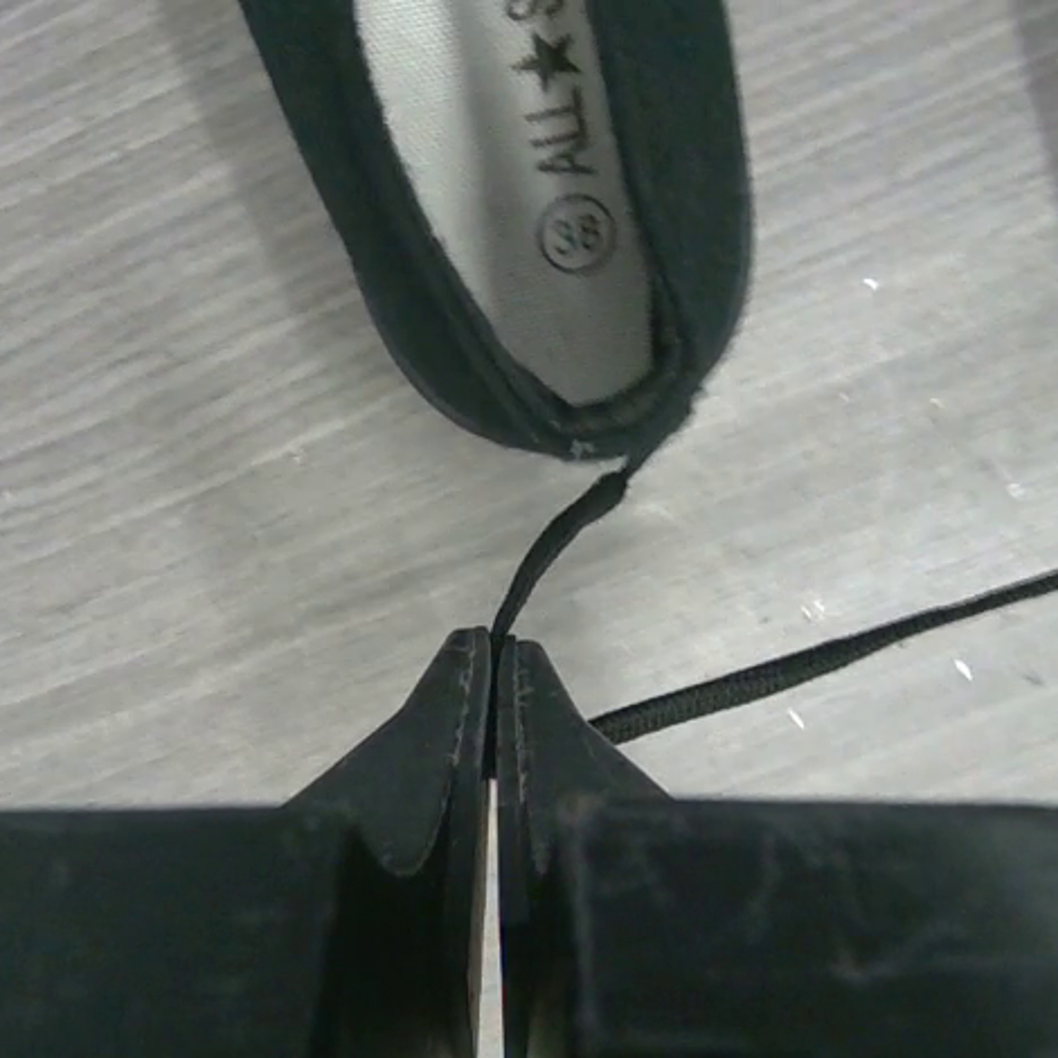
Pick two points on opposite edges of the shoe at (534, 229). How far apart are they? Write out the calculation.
Actual span ≈ 6.0 cm
Edge pixels: (338, 229), (748, 229)
Apparent span = 748 - 338 = 410 px
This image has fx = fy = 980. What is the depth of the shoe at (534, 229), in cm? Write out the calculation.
Depth = focal length · actual span / apparent span = 980 · 6.0 / 410 = 14.3 cm
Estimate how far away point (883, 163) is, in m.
0.177
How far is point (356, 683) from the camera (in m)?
0.197
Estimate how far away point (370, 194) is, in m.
0.132
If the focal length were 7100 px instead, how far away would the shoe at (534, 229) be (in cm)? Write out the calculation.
Depth = focal length · actual span / apparent span = 7100 · 6.0 / 410 = 103.9 cm
